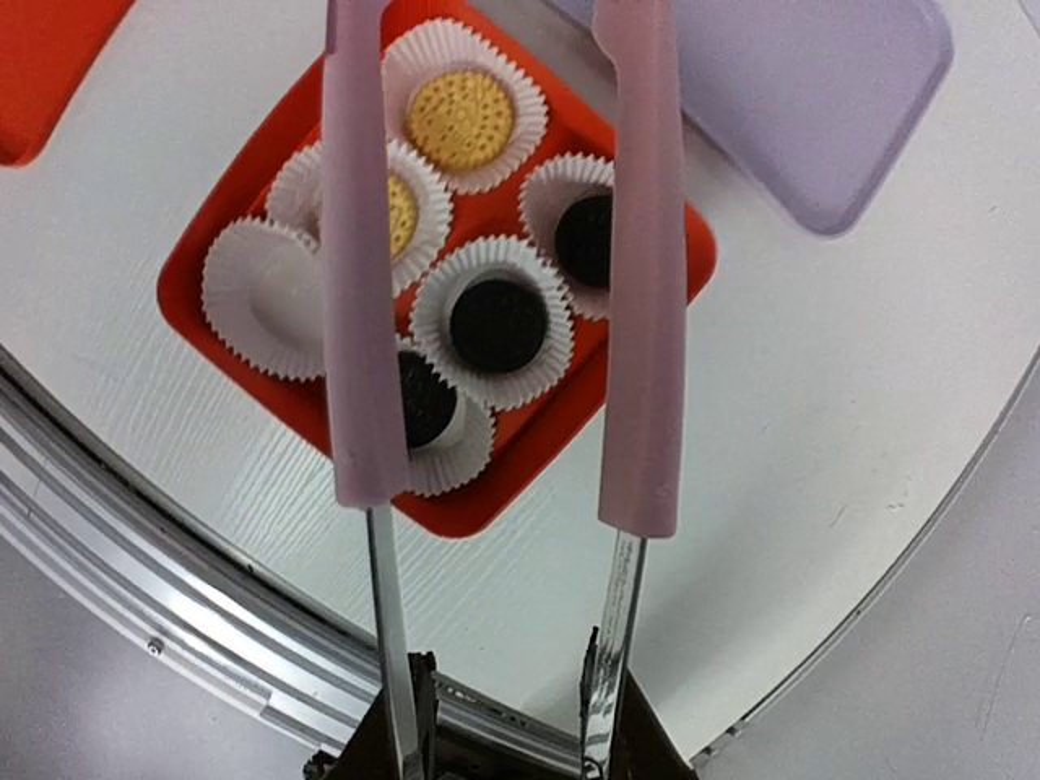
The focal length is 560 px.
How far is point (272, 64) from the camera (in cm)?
23.1
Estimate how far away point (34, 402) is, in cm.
26.1
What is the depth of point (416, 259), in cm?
24.8
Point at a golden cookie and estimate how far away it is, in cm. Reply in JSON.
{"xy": [460, 121], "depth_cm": 23.7}
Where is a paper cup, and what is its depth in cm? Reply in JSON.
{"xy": [262, 272], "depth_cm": 25.5}
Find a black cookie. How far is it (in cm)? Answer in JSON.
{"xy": [499, 317], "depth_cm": 26.3}
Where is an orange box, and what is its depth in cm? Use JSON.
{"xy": [532, 434], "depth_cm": 27.1}
